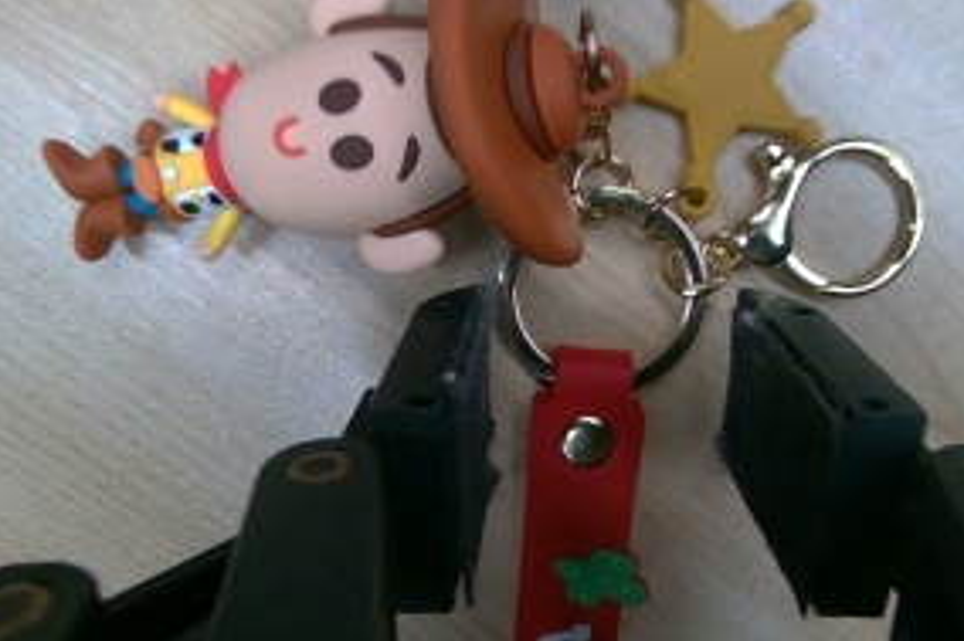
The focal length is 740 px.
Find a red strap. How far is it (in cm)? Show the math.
Position in the image: (578, 510)
Edge pixels: (525, 536), (626, 543)
Span in pixels = sqrt((626 - 525)**2 + (543 - 536)**2) = 101 px
Real span ~ 1.5 cm
Distance from the camera = focal length * real span / span in pixels = 740 * 1.5 / 101 = 11.0 cm
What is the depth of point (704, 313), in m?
0.113
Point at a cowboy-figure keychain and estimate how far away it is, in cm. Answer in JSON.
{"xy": [341, 127], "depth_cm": 9.0}
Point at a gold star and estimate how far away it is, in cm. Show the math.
Position in the image: (721, 76)
Edge pixels: (629, 99), (782, 91)
Span in pixels = sqrt((782 - 629)**2 + (99 - 91)**2) = 153 px
Real span ~ 2.2 cm
Distance from the camera = focal length * real span / span in pixels = 740 * 2.2 / 153 = 10.6 cm
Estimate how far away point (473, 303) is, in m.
0.095
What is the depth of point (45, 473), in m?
0.115
